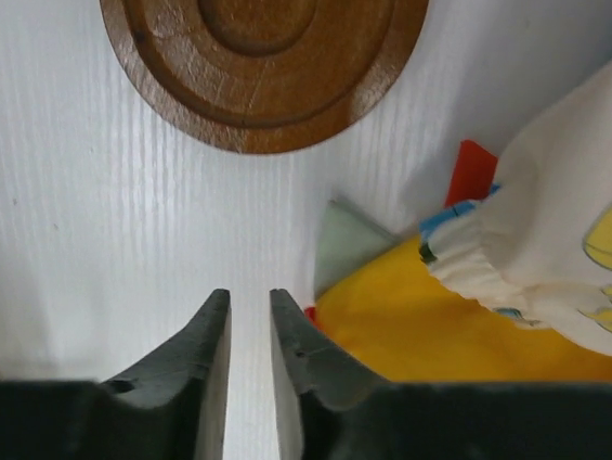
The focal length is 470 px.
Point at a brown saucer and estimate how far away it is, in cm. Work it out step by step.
Pixel: (261, 63)
Edge pixels: (124, 68), (402, 68)
Size in pixels = 402 − 124 = 278 px
True size ≈ 9.7 cm
Distance from the camera = focal length × true size ÷ size in pixels = 470 × 9.7 ÷ 278 = 16.4 cm
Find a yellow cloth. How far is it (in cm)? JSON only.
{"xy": [424, 335], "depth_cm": 18.5}
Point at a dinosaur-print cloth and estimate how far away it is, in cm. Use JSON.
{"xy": [580, 253], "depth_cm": 11.5}
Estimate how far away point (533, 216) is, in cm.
12.1
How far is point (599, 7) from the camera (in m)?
0.151
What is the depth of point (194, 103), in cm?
17.2
